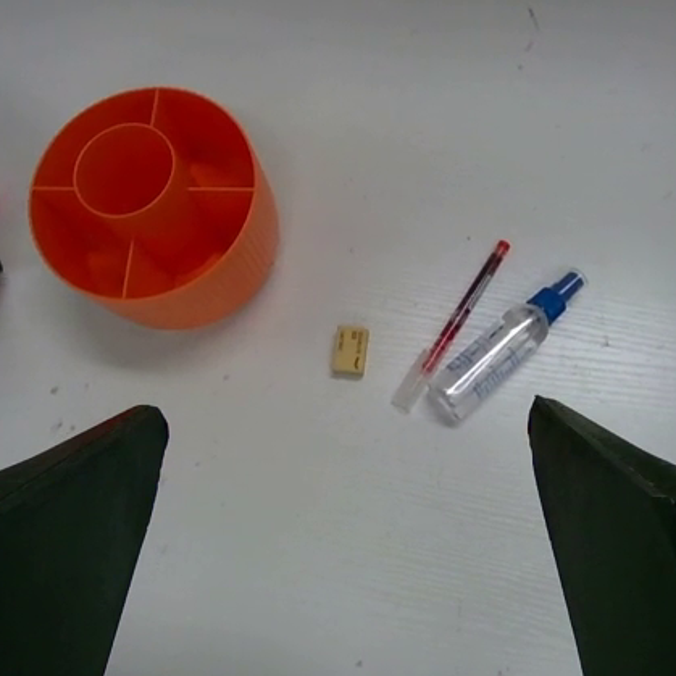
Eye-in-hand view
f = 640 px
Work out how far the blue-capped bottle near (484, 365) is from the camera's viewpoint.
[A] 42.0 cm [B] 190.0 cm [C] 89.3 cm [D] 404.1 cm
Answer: A
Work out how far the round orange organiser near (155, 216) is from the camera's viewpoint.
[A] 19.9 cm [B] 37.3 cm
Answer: B
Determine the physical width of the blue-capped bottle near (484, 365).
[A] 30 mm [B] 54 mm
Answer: A
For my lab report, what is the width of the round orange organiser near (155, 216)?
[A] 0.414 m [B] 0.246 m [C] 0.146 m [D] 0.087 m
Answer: C
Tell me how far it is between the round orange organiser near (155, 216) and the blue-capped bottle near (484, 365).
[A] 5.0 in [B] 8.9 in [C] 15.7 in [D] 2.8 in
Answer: B
